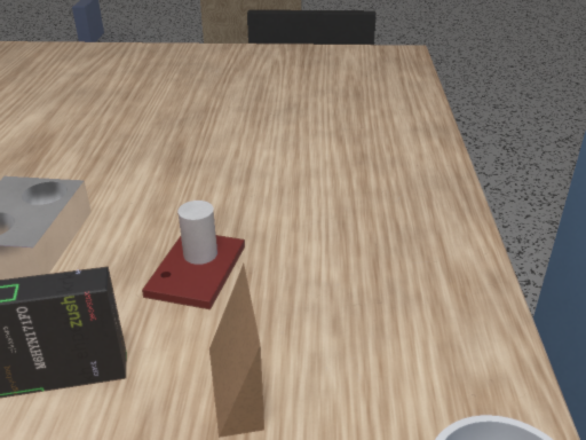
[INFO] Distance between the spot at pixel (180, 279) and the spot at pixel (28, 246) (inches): 4.4
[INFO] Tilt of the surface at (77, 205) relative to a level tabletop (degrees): 90
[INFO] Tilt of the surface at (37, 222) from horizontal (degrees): 0
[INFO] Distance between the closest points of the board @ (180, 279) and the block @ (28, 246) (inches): 3.2
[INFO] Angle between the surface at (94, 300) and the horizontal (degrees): 90
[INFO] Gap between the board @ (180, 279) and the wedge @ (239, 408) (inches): 1.5
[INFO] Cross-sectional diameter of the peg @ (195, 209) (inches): 1.0
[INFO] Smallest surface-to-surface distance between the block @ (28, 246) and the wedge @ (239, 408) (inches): 5.9
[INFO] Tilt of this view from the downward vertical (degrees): 56
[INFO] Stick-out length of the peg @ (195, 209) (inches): 1.6
